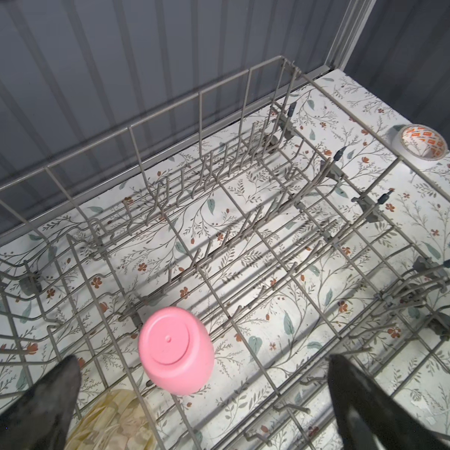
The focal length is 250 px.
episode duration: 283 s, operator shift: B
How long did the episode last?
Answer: 283 s
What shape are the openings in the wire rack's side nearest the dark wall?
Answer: They are roughly rectangular.
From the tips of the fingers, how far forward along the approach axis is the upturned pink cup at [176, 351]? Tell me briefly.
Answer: Roughly 9.6 centimeters.
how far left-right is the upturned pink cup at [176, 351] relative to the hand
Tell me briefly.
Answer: Just about 2.3 centimeters to the left.
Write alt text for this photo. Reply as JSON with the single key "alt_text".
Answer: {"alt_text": "A pink cup upside down in a grey wire dish rack, on a white surface patterned with leaves and flowers."}
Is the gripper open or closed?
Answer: The gripper is open, with its two dark fingers spread apart.
